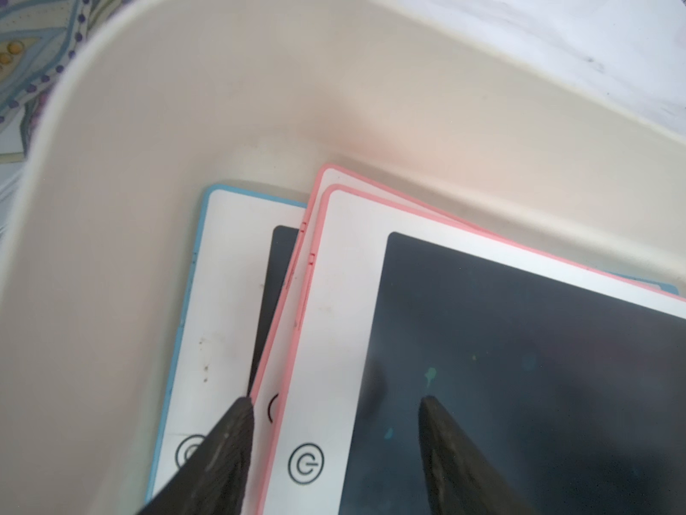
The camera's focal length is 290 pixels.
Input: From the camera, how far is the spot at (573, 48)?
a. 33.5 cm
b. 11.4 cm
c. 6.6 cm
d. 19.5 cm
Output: d. 19.5 cm
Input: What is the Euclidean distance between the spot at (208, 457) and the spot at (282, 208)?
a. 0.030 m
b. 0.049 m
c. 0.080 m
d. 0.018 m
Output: c. 0.080 m
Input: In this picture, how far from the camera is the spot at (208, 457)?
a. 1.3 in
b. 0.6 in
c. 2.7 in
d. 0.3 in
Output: c. 2.7 in
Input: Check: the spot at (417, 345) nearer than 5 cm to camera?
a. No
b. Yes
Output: a. No
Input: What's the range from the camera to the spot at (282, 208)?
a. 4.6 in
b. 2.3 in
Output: a. 4.6 in
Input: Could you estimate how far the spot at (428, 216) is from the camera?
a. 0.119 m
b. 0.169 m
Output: a. 0.119 m
